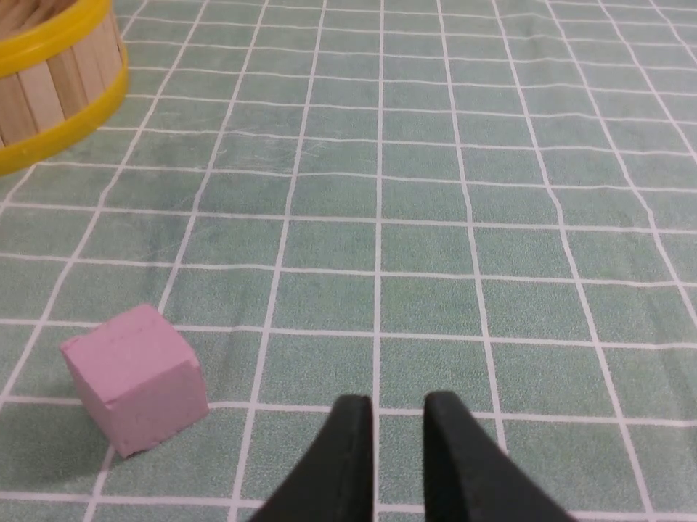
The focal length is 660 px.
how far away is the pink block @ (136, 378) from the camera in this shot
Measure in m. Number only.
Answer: 0.223
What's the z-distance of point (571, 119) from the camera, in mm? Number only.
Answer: 429
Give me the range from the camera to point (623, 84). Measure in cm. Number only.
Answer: 46.8
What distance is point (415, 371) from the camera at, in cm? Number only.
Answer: 27.2
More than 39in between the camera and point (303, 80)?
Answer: nope
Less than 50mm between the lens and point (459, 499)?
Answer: nope
